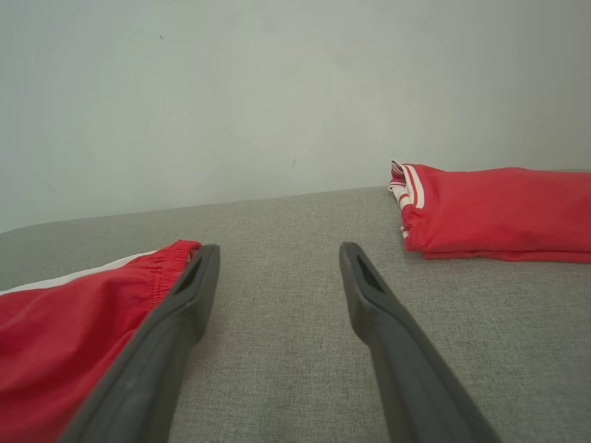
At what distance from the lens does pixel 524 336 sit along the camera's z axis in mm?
176

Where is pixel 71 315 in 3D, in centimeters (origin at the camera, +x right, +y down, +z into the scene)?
(-15.3, 6.4, 19.4)

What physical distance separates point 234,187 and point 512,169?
1.459ft

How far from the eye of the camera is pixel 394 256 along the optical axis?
10.00 inches

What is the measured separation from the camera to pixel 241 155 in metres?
0.565

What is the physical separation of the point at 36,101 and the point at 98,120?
0.441ft

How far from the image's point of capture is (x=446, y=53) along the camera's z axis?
449 millimetres

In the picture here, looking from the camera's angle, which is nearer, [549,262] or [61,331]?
[61,331]

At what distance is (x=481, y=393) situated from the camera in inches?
6.01

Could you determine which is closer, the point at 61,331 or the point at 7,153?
the point at 61,331

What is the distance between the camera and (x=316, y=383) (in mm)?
171

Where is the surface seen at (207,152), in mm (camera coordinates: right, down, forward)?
(-165, -128, 571)

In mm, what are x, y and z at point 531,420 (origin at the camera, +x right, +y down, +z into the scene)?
(117, 98, 138)

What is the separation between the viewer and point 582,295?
0.193 m

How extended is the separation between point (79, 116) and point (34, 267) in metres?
0.356

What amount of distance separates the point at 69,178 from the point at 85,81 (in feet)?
0.715

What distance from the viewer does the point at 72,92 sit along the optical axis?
1.818 feet

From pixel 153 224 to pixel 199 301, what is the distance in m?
0.351

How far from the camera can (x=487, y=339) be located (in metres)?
0.178

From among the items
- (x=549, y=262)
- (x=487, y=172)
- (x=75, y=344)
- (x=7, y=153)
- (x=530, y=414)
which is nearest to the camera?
(x=530, y=414)

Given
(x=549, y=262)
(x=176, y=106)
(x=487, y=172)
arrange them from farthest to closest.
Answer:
(x=176, y=106), (x=487, y=172), (x=549, y=262)

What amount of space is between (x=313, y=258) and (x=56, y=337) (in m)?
0.199
